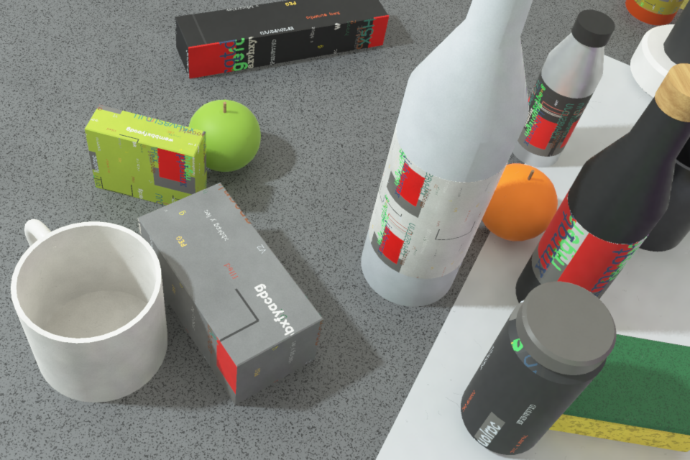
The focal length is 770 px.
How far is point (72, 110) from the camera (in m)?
0.669
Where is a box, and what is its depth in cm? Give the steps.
Location: (145, 156)
Endpoints: (87, 143), (205, 173)
Span in the image = sqrt((205 - 87)**2 + (173 - 143)**2) = 122 px
Physical span ~ 9.1 cm
Depth = focal length * physical span / span in the image = 770 * 9.1 / 122 = 57.4 cm
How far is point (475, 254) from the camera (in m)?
0.635
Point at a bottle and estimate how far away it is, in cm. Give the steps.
Location: (615, 198)
Endpoints: (582, 167), (656, 222)
Span in the image = sqrt((656 - 582)**2 + (222 - 167)**2) = 92 px
Physical span ~ 5.8 cm
Depth = focal length * physical span / span in the image = 770 * 5.8 / 92 = 48.5 cm
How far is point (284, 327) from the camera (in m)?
0.502
